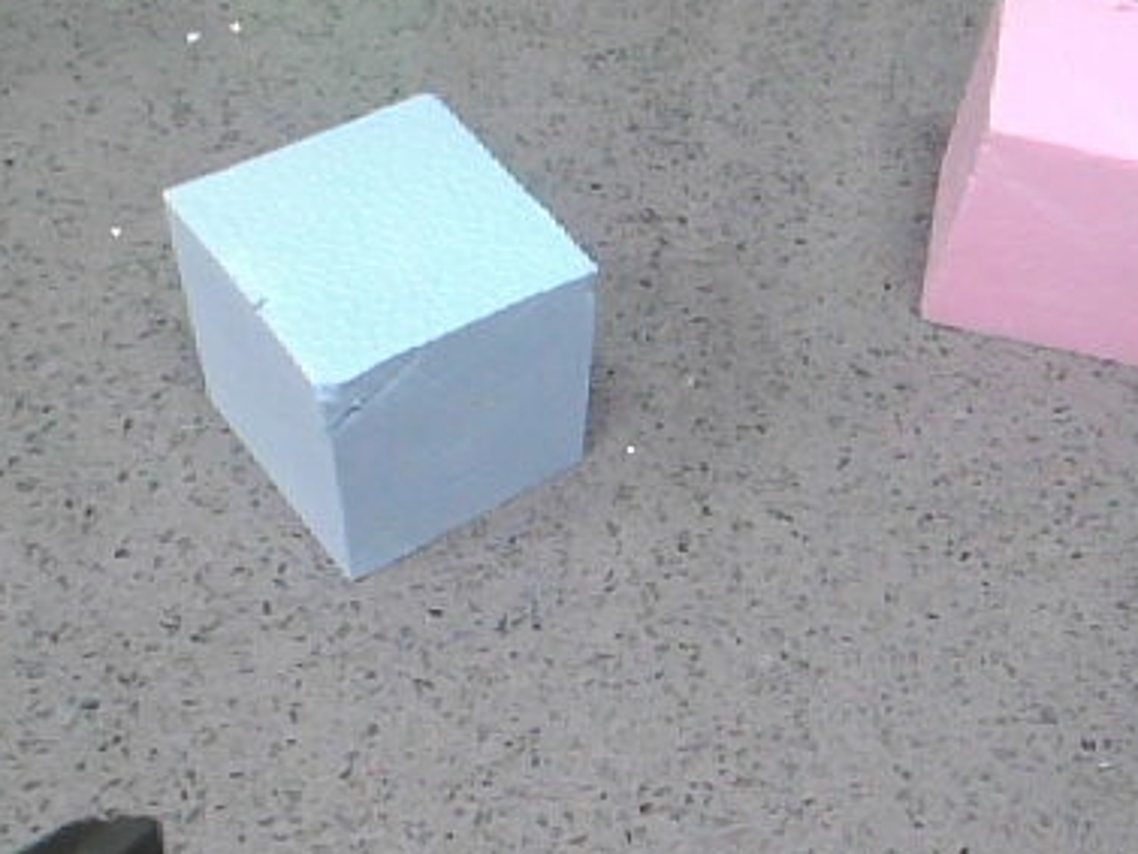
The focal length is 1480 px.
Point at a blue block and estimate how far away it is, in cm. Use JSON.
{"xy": [390, 306], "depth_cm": 27.1}
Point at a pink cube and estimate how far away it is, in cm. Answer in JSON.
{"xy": [1106, 170], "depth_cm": 32.3}
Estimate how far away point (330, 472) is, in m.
0.28
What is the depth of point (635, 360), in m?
0.35
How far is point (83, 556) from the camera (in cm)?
30.3
